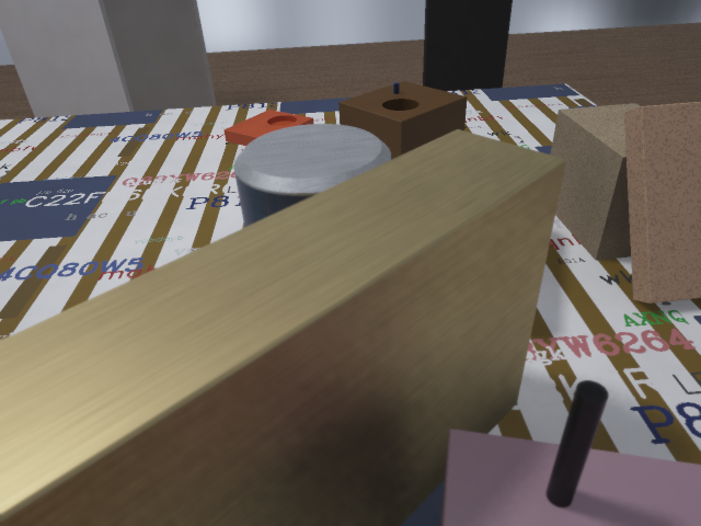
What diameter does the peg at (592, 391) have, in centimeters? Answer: Approximately 0.7 centimeters.
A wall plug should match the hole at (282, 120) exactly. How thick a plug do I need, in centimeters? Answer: Approximately 3.2 centimeters.
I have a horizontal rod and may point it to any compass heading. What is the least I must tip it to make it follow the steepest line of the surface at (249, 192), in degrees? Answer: Approximately 90 deg.
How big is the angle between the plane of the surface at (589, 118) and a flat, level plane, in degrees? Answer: Approximately 0 deg.
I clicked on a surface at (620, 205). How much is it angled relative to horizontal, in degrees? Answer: Approximately 90 deg.
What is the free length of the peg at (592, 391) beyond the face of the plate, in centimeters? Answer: Approximately 4.5 centimeters.
